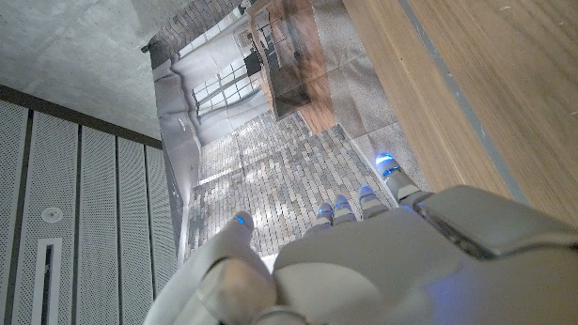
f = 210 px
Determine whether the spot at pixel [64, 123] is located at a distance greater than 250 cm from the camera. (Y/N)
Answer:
N
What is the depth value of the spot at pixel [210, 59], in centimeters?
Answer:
Close to 84 cm.
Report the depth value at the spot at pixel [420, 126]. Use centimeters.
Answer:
The spot at pixel [420, 126] sits about 39 cm away.
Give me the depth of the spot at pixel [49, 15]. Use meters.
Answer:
About 0.84 m.
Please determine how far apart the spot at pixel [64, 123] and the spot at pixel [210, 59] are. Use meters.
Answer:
Just about 1.05 m.
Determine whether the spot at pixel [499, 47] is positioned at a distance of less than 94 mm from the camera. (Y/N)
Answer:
N
